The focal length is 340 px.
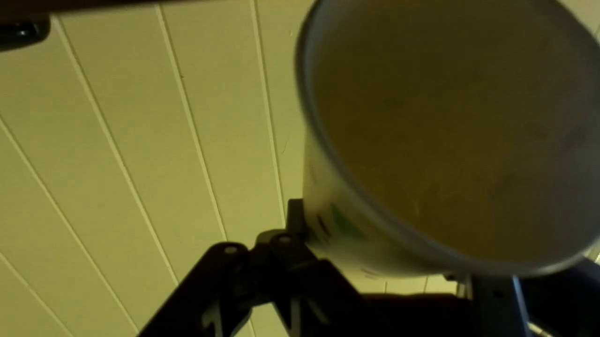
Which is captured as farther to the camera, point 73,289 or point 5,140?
point 73,289

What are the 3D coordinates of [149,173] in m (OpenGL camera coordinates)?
(-0.169, -0.003, -0.383)

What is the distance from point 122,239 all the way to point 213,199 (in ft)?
0.406

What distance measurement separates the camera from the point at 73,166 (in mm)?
362

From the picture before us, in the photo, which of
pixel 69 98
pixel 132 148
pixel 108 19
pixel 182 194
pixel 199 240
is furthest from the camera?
pixel 199 240

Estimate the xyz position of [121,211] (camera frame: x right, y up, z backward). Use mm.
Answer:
(-211, -49, -403)

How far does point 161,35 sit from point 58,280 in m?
0.348

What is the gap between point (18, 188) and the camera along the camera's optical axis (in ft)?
1.191

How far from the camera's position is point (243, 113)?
36.5 centimetres

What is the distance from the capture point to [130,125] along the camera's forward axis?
349 millimetres

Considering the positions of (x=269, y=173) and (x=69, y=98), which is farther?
(x=269, y=173)

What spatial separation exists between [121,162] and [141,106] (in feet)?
0.235

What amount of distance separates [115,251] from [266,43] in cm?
31.9

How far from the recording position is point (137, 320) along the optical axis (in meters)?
0.513

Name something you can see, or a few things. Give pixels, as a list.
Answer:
- cup (337,206)

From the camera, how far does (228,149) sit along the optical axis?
1.263 feet

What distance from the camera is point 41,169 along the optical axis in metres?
0.357

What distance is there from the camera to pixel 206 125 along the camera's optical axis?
364mm
